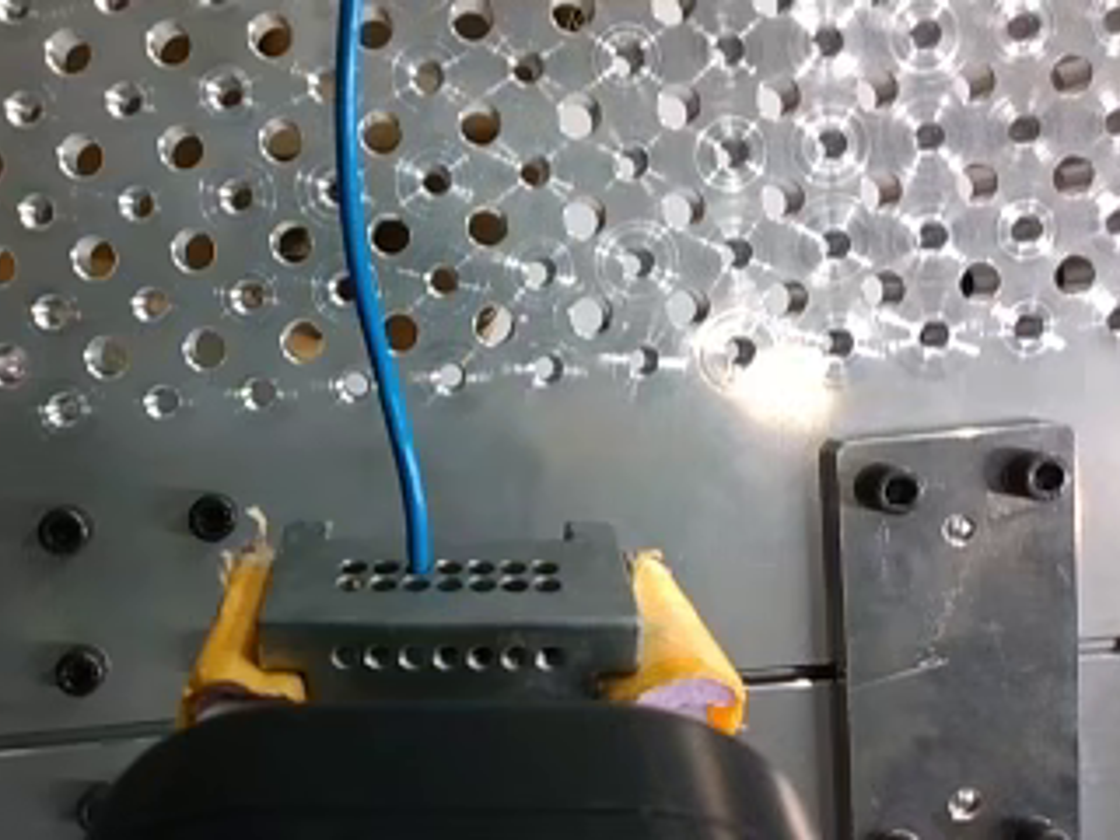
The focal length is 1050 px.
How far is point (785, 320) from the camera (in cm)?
21.9
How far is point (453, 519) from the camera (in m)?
0.222
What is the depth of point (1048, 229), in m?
0.217
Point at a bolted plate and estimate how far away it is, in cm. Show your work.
Location: (953, 614)
Opposite edges: (828, 632), (1077, 629)
Span in pixels = sqrt((1077 - 828)^2 + (632 - 629)^2) = 249 px
Real span: about 5.1 cm
Distance from the camera = focal length * real span / span in pixels = 1050 * 5.1 / 249 = 21.5 cm
